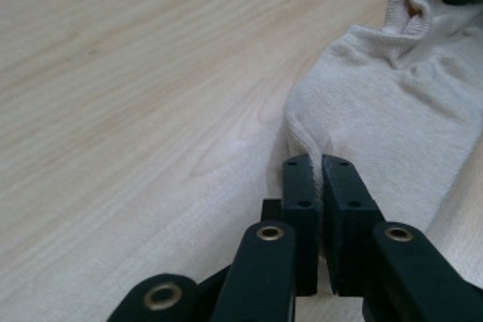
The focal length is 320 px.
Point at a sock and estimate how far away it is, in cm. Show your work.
Position in the image: (385, 105)
Edges: (319, 61), (480, 127)
Apparent size = sqrt((480 - 319)^2 + (127 - 61)^2) = 174 px
Actual size ≈ 7.9 cm
Depth = focal length * actual size / apparent size = 320 * 7.9 / 174 = 14.5 cm
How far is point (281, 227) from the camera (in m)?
0.07
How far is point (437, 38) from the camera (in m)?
0.17
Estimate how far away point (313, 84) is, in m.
0.14
